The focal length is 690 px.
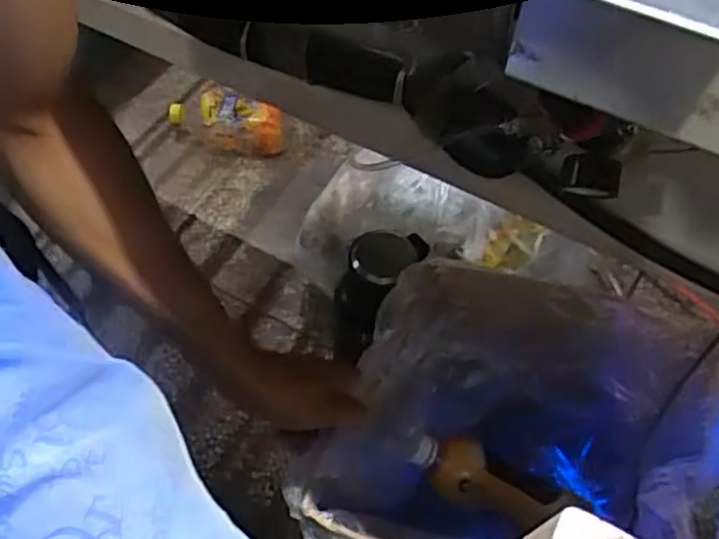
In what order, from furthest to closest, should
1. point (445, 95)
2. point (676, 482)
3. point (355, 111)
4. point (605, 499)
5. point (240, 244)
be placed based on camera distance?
point (240, 244) → point (605, 499) → point (355, 111) → point (445, 95) → point (676, 482)

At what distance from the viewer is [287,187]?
117.8 centimetres

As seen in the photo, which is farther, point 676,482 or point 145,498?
point 676,482

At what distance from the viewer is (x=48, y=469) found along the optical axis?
1.076 feet

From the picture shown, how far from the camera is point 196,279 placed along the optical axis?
0.524m

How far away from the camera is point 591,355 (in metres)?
0.634

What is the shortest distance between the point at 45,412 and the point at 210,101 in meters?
0.893

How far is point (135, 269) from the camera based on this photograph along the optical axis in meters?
0.488

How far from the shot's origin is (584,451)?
2.644 feet

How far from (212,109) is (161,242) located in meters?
0.704

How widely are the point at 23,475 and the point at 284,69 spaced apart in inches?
17.46

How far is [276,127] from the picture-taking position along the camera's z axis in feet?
3.746

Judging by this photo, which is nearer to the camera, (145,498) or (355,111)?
(145,498)

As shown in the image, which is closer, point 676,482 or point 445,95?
point 676,482

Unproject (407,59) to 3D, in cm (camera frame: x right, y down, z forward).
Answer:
(4.0, -17.3, 57.2)

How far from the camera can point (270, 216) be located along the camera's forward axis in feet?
3.751

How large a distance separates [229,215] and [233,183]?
67mm

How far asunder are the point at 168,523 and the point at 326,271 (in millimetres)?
613

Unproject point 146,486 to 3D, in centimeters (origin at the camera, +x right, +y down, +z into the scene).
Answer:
(-10.5, 10.7, 34.3)

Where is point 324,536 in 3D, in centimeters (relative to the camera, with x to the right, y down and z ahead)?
(-2.6, 20.2, 52.7)

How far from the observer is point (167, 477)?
349mm

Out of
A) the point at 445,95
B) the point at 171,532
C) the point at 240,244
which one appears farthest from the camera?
the point at 240,244

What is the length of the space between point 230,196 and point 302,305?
236 mm
